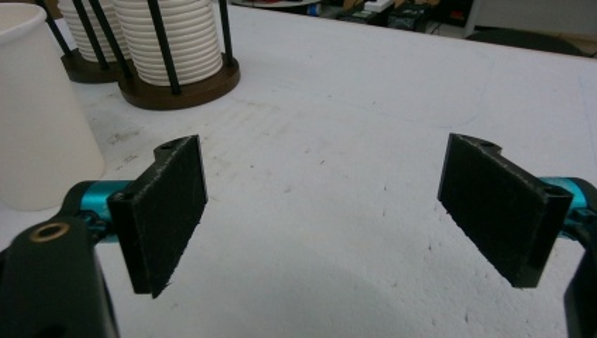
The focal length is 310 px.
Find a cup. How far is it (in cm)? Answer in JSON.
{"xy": [38, 119], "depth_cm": 14.7}
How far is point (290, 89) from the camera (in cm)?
27.1
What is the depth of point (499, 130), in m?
0.22
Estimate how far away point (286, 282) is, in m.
0.13
